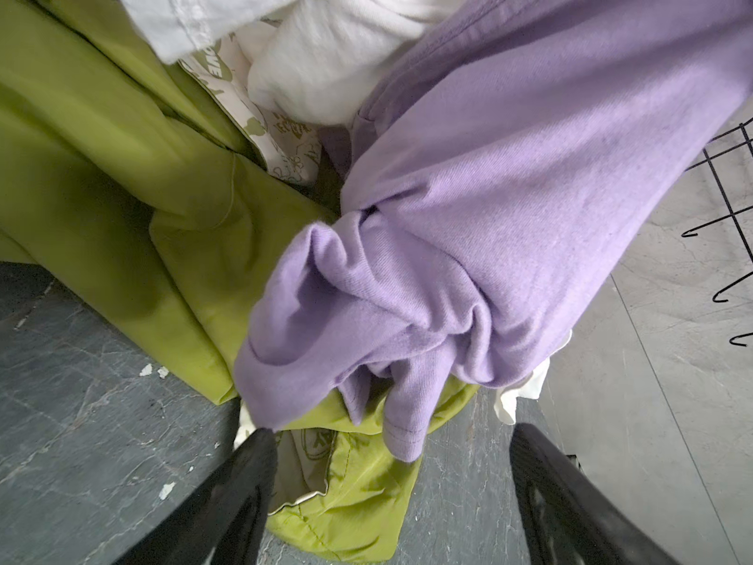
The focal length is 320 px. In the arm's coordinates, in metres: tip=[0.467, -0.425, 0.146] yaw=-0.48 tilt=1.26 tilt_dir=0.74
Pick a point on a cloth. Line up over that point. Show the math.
Cloth: at (529, 130)
Where the gripper would land: (209, 484)
Gap right in the image ≈ -0.009 m, after correcting for the viewing angle (in raw pixels, the point is right of the landing spot)
Gap up in the image ≈ 0.075 m
Image right, in the arm's axes = (cos(yaw), sin(yaw)) = (cos(-0.48), sin(-0.48)) = (0.887, -0.462)
Image up, in the arm's axes = (-sin(yaw), cos(yaw)) = (0.462, 0.887)
Move = gap right · image right + gap up · image up = -0.009 · (0.887, -0.462) + 0.075 · (0.462, 0.887) = (0.027, 0.071) m
New position = tip + move = (0.467, -0.425) + (0.027, 0.071) = (0.494, -0.354) m
Length of the move = √(0.027² + 0.071²) = 0.076 m
Lined up already (within 0.02 m)? 0.076 ≥ 0.02, so no
